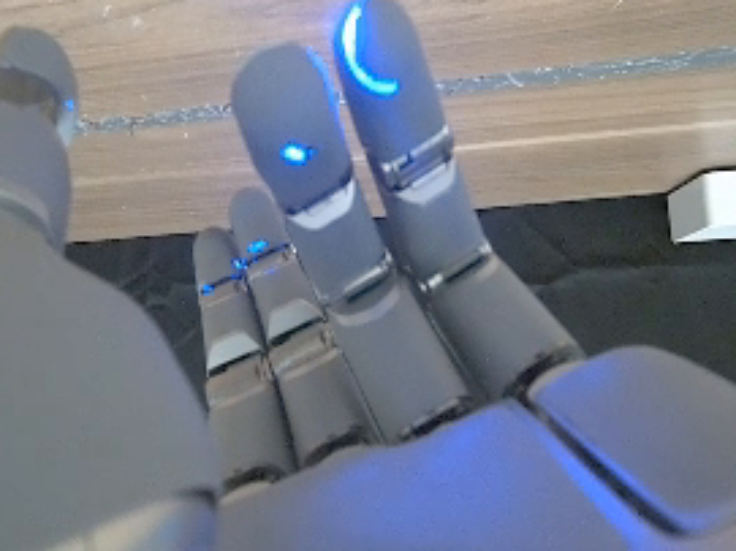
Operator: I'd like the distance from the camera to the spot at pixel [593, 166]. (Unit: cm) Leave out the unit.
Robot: 50.7
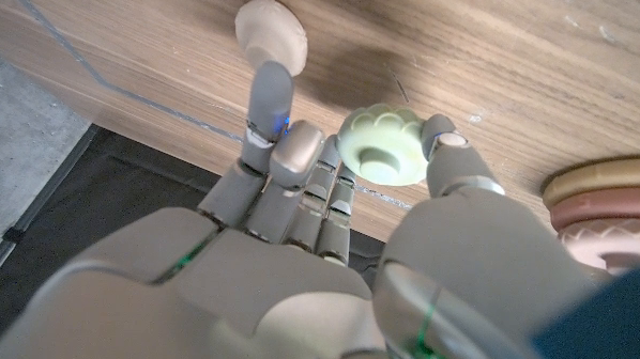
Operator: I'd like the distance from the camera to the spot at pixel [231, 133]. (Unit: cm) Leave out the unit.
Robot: 34.0
